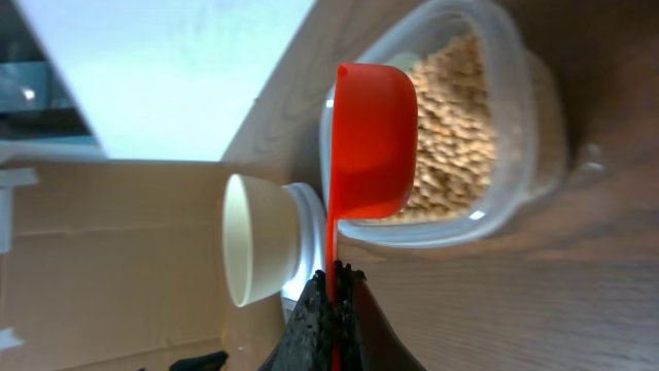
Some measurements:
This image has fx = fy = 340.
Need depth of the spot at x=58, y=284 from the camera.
approx. 0.96 meters
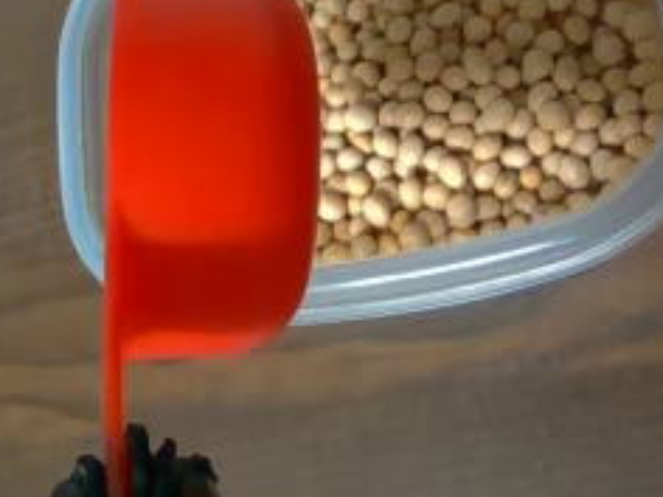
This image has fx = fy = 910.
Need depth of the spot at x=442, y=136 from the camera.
approx. 0.23 meters
